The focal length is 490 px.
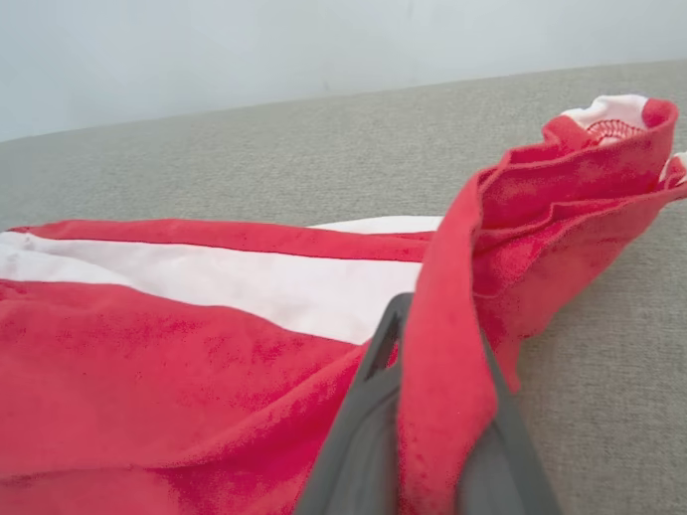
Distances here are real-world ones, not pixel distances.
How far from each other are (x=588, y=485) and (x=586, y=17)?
41.6cm

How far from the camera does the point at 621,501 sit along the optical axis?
126 millimetres

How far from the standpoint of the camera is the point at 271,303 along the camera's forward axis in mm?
207

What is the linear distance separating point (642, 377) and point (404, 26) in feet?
1.407

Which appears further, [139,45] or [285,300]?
[139,45]

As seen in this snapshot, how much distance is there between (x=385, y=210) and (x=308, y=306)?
3.02 inches

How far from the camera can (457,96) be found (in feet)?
1.072

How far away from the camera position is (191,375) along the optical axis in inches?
7.59

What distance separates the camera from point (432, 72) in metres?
0.500

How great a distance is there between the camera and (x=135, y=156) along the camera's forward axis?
0.414 meters

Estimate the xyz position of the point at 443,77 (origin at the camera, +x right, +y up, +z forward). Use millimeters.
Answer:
(102, 184, 498)

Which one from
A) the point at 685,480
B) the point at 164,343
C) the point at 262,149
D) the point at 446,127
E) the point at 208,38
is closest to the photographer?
the point at 685,480

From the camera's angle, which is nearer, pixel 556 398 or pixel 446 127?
pixel 556 398

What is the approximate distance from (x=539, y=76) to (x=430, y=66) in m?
0.196

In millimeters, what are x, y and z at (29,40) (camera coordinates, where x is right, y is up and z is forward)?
(-374, 261, 683)

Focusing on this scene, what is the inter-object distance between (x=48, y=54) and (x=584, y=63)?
636 millimetres

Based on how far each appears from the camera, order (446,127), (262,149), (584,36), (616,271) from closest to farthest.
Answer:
(616,271) < (446,127) < (262,149) < (584,36)

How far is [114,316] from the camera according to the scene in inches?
8.52

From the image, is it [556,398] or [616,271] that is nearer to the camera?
[556,398]

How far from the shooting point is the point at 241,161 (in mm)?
348

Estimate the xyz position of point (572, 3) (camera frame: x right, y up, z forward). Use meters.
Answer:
(0.196, 0.222, 0.405)

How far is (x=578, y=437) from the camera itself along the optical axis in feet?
0.467
